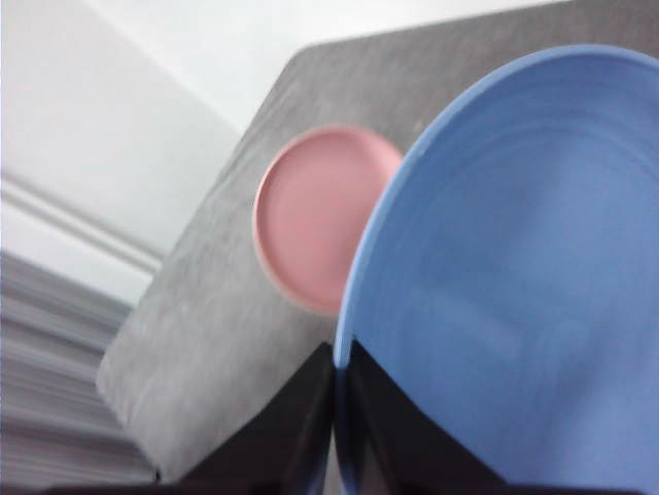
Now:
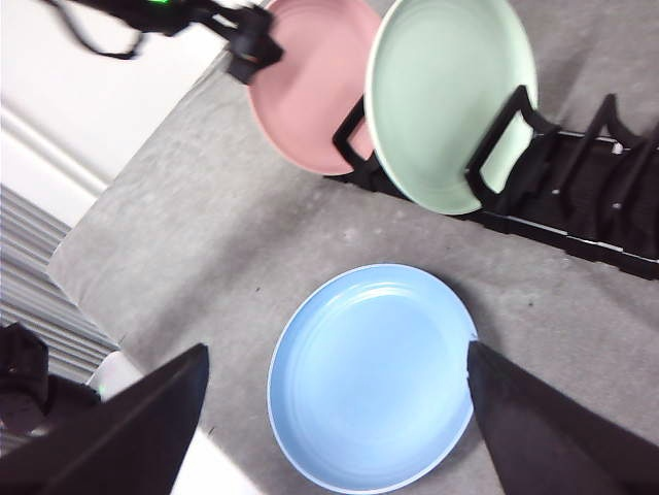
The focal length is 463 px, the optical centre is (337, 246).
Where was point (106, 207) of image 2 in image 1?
[146, 315]
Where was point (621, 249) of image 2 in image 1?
out of view
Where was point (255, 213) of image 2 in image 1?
[286, 335]
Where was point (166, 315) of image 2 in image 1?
[208, 448]
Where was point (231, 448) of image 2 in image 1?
out of view
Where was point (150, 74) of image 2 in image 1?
[179, 145]
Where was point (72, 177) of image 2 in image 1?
[117, 255]
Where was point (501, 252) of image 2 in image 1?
hidden
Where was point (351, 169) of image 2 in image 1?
hidden
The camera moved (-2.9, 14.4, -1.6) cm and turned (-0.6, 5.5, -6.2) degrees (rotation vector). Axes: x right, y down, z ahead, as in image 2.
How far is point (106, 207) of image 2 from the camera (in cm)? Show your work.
In image 1: (146, 315)
Lens distortion: small
Corrected for the turn = (146, 315) rotated by (0.6, -5.5, 6.2) degrees = (86, 289)
Disparity in y = 289 - 207 = 82 px
Pixels from centre = 289 - 246 = 43 px
Depth = (focal length × move down - pixels from centre × move ahead) / disparity = (463 × 14.4 - 43 × (-1.6)) / 82 = (6667.2 - (-68.8)) / 82 = 6736 / 82 = 82.1 cm
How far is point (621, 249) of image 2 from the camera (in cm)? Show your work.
In image 1: out of view, so can't triangulate
Estimated depth ≈ 35.6 cm
